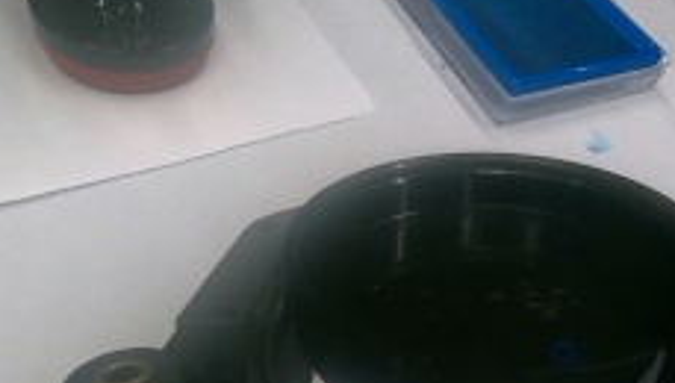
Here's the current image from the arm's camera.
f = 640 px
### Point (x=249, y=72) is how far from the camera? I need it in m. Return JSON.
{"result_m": 0.226}

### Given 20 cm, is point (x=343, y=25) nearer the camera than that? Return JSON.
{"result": false}

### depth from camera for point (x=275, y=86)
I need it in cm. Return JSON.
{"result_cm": 22.3}

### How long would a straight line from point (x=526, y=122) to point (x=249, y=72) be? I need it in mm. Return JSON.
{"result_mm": 100}

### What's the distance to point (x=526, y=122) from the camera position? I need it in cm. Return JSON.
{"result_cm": 23.4}

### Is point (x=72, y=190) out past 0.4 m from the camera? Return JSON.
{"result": false}

